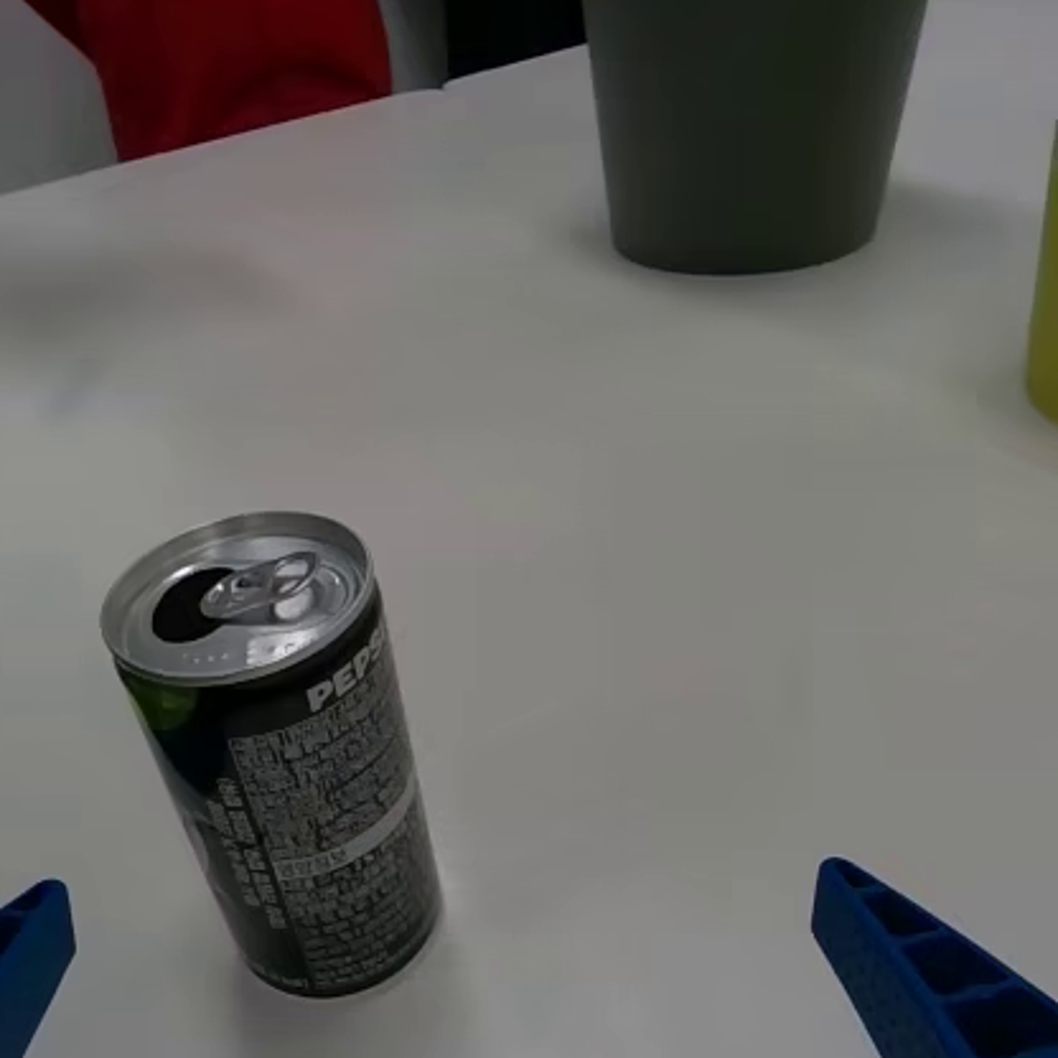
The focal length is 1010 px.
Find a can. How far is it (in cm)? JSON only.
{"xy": [268, 685], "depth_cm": 17.1}
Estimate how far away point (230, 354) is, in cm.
54.9
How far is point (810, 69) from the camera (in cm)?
47.8
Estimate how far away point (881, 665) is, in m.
0.297
